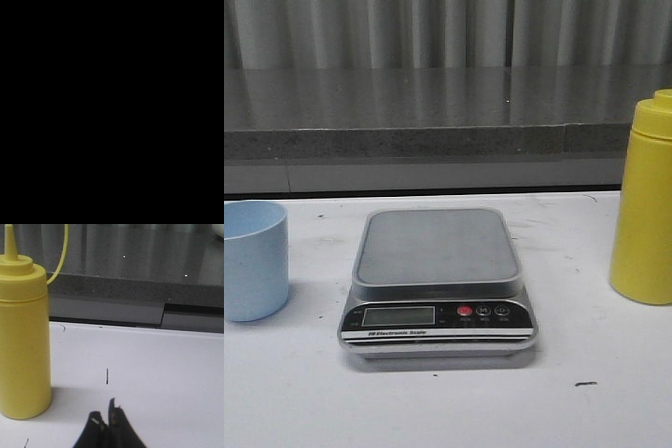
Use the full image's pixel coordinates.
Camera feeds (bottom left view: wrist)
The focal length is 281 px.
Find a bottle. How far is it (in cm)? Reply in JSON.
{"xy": [17, 341], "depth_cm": 26.7}
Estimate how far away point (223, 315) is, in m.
0.538
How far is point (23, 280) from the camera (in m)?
0.243
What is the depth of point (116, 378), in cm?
40.5
